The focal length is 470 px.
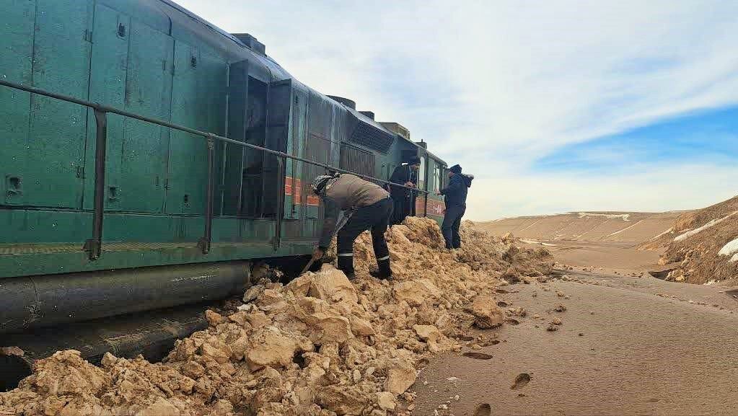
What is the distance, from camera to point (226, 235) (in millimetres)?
4648

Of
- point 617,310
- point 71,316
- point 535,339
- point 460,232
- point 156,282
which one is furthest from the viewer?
point 460,232

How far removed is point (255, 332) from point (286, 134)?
2635 mm

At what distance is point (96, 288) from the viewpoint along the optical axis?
9.82ft

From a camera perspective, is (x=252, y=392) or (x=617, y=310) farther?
(x=617, y=310)

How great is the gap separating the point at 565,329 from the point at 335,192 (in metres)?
2.74

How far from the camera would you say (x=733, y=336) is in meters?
4.07

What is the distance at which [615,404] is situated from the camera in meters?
2.96

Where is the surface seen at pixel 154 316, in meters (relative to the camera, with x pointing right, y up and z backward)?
(-1.64, -0.84, -3.57)

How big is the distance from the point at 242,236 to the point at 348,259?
44.7 inches

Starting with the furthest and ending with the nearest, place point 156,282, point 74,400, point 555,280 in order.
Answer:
1. point 555,280
2. point 156,282
3. point 74,400

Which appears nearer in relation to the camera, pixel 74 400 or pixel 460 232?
pixel 74 400

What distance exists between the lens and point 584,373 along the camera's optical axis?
346cm

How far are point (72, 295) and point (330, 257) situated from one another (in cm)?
301

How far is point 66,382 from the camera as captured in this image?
8.05 ft

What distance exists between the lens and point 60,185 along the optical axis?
350 cm

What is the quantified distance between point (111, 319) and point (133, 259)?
1.64 feet

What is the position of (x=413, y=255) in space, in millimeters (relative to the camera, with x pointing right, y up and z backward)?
(619, -658, -6438)

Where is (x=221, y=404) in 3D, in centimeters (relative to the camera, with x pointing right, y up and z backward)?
(-89, -119, -282)

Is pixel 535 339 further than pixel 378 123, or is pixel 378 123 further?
pixel 378 123

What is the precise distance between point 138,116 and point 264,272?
78.3 inches

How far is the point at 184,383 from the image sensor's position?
288 cm

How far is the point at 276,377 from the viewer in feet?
9.70
